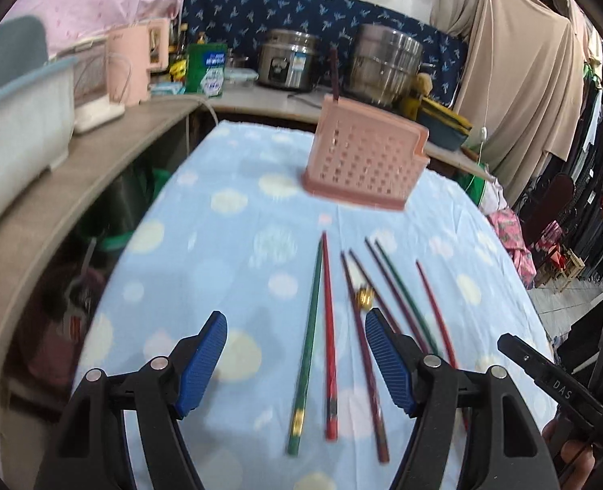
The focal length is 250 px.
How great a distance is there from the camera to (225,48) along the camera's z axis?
53.8cm

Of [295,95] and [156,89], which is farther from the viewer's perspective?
[295,95]

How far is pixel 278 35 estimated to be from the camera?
2.214 feet

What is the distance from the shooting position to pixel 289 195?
0.35 metres

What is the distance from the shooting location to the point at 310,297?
0.25 meters

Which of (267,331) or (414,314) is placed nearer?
(267,331)

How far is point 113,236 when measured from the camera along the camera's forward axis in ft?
1.49

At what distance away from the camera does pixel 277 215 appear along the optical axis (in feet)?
1.05

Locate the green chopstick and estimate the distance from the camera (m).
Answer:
[305,355], 0.203 m

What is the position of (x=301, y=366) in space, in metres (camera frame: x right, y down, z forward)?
(0.001, 0.104, 0.195)

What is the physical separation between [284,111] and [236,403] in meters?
0.69

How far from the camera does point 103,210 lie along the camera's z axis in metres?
0.44

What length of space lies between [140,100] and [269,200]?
53.1 cm

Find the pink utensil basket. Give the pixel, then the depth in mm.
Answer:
(362, 154), 326 mm

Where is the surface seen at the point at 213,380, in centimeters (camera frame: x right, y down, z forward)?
(-7.1, 11.0, 16.9)

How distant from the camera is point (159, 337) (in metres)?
0.18

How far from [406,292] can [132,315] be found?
29.7 cm

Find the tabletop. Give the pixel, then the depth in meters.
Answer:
(197, 243), 0.261 meters

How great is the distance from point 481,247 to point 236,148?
0.51 m

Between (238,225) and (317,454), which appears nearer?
(317,454)
